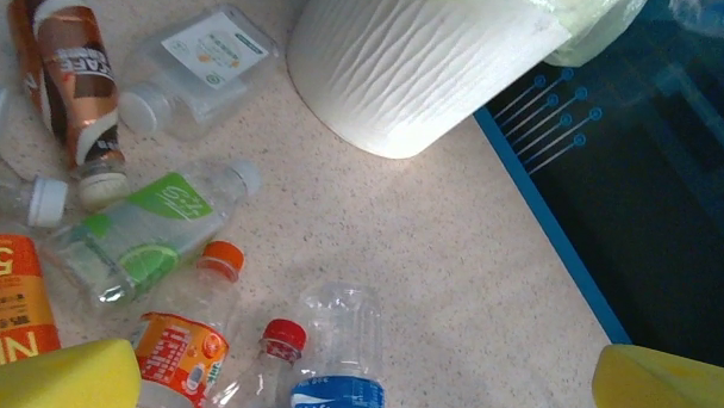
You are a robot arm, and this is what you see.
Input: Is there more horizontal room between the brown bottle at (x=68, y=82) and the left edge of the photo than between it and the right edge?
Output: no
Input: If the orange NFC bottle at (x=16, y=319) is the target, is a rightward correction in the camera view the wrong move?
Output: yes
